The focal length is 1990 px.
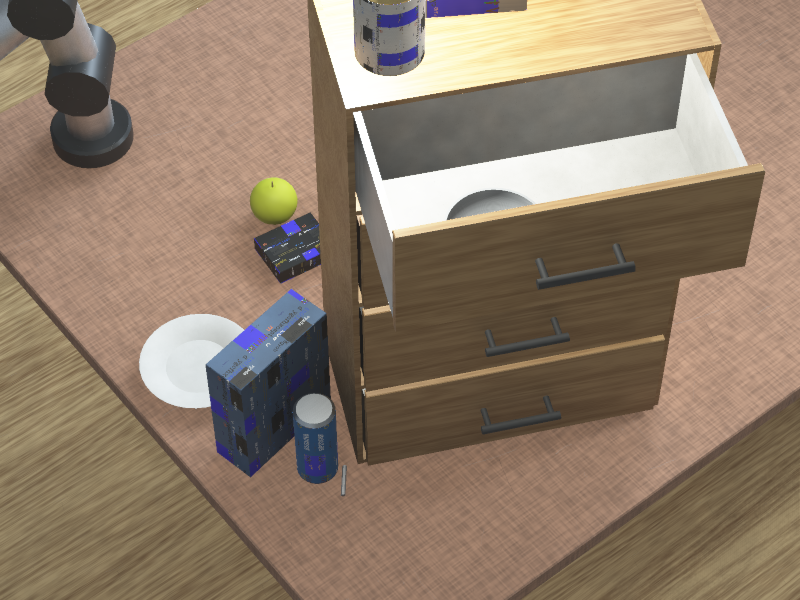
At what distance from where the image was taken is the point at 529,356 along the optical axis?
96.13 inches

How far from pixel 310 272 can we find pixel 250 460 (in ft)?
1.123

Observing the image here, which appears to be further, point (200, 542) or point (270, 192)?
point (200, 542)

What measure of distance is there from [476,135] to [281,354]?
425 mm

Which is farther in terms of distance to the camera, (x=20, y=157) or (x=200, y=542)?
(x=200, y=542)

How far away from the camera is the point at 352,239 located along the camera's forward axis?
2204mm

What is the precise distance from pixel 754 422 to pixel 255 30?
99.5cm

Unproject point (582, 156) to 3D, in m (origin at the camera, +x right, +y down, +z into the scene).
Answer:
(0.203, -0.160, 2.213)

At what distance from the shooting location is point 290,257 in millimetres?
2740

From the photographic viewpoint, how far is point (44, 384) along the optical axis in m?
3.490

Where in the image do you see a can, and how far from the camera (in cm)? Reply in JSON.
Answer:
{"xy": [315, 438], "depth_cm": 245.7}

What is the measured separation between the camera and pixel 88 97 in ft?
9.078

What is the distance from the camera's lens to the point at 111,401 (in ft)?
11.375

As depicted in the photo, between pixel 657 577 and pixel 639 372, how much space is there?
818 mm

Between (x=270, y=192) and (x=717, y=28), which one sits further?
(x=717, y=28)

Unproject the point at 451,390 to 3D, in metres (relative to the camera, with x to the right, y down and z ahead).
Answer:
(0.064, 0.112, 2.460)

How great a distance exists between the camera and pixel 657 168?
220.2 centimetres

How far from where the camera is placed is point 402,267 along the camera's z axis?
198.3cm
